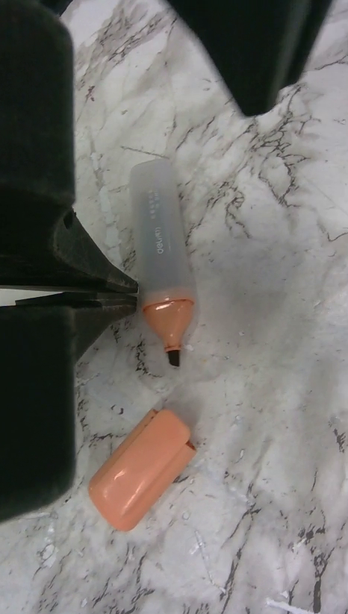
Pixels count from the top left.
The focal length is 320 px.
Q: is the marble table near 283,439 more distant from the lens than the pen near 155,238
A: No
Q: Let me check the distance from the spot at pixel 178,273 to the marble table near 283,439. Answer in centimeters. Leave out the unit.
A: 8
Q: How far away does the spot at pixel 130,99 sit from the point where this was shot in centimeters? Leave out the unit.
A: 20
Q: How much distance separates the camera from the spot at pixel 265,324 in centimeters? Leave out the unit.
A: 14
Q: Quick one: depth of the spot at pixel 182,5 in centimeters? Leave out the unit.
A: 9
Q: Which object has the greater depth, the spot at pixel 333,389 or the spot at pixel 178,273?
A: spot at pixel 178,273
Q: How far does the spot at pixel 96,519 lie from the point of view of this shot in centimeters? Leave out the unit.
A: 13
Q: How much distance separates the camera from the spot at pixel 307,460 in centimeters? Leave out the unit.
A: 12
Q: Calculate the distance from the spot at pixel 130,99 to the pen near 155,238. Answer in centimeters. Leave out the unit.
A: 11
